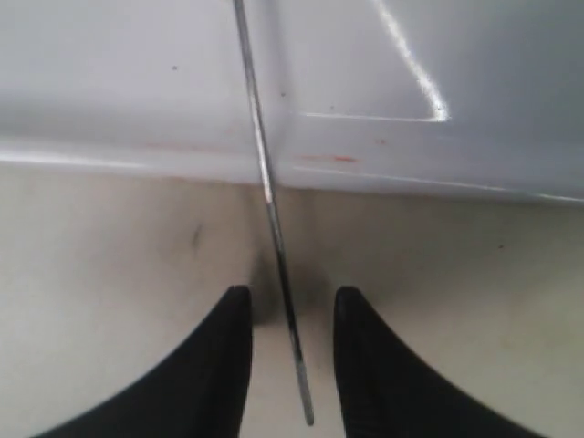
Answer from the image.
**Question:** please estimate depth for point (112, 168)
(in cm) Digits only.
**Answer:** 11.1

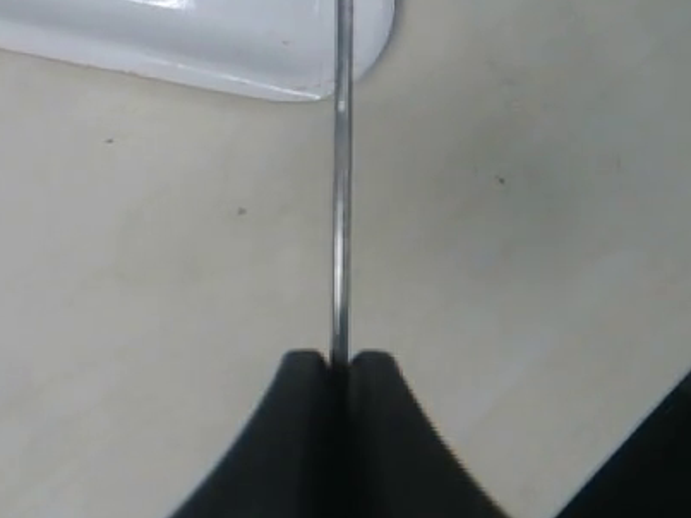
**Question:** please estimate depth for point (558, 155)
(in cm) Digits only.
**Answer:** 27.6

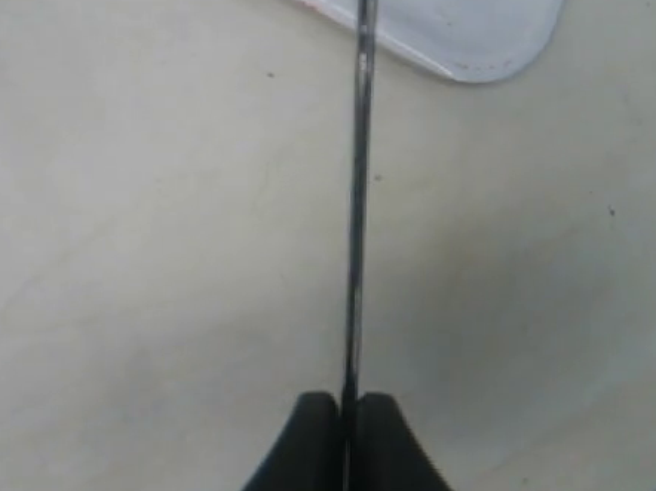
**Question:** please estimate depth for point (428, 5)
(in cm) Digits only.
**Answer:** 19.6

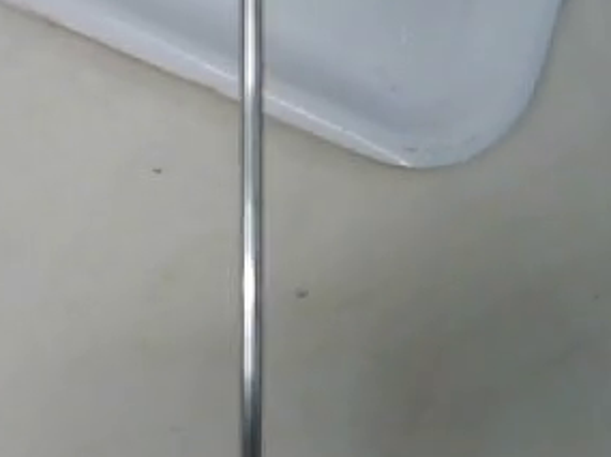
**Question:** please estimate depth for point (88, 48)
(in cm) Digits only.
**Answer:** 19.8

